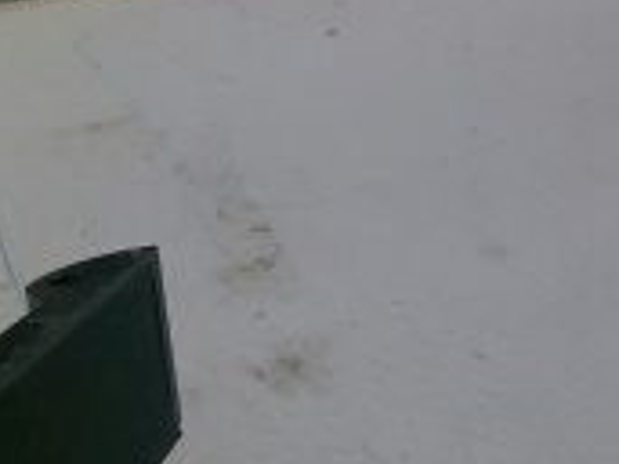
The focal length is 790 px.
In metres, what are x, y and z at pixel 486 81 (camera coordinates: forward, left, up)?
(0.291, -0.067, 0.056)

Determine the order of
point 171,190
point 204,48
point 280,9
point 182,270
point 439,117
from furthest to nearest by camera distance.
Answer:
point 280,9 → point 204,48 → point 439,117 → point 171,190 → point 182,270

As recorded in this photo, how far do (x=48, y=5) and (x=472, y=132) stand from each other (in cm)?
21.3

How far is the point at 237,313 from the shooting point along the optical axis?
0.196m

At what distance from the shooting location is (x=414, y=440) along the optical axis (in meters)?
0.158

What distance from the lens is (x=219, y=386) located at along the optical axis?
17.7cm

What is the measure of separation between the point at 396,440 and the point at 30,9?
0.290m

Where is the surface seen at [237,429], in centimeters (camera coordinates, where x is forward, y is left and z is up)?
(16.6, 1.4, -4.1)

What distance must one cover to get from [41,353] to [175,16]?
1.009 feet

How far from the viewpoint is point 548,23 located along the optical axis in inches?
13.27

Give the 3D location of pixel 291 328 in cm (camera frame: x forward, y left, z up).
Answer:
(19.0, 0.4, -2.3)

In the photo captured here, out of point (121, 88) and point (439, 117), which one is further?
point (121, 88)

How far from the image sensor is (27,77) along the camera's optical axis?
314 mm

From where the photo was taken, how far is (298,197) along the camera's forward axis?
9.27 inches

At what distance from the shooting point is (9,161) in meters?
0.265

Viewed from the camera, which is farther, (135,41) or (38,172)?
(135,41)

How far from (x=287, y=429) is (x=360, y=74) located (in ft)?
0.565

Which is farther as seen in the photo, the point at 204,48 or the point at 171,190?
the point at 204,48

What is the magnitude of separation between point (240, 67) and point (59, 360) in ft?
0.820

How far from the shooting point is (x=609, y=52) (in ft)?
1.011

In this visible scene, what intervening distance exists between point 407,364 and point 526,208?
0.234ft

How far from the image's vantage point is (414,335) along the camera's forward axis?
184 mm

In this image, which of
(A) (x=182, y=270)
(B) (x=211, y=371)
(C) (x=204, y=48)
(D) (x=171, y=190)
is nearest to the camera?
(B) (x=211, y=371)
